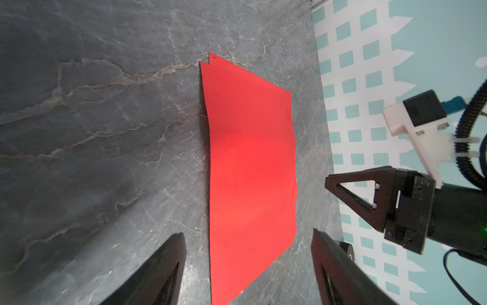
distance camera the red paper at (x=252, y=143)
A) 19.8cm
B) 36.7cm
A
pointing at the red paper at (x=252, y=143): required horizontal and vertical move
0.8cm right, 0.4cm up
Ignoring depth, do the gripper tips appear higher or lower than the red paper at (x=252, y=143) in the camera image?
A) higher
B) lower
B
